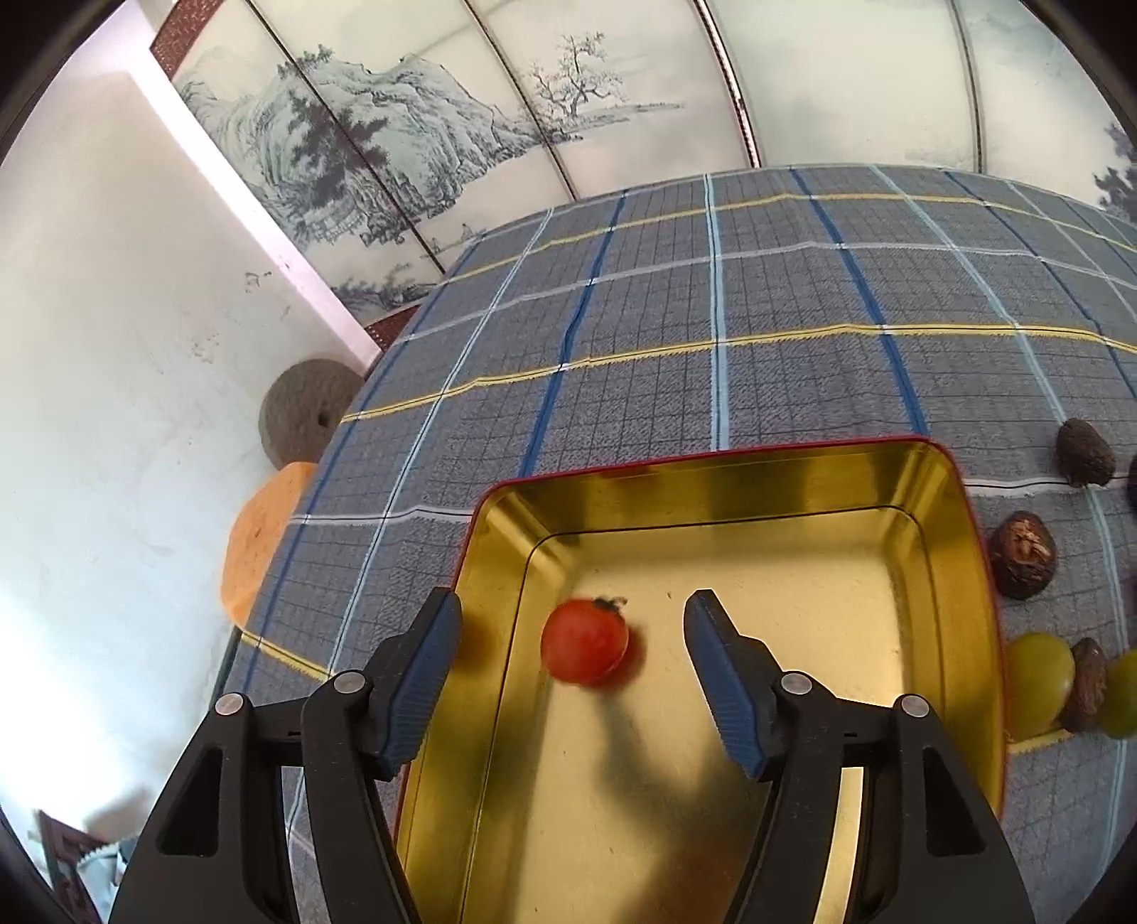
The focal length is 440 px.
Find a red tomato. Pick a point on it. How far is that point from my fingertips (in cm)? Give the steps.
Where the fingertips would meet: at (568, 595), depth ≈ 13.1 cm
Red tomato: at (586, 633), depth ≈ 14.8 cm
Ahead = object depth − fingertip depth = 14.8 − 13.1 = 1.7 cm
Right of the fingertips ≈ 0.6 cm
Down from the fingertips ≈ 1.9 cm
Distance = √(ahead² + right² + down²) = √(1.7² + 0.6² + 1.9²) = 2.6 cm
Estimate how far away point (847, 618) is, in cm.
13.2
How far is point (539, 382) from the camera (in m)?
0.28
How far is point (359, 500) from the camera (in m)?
0.29
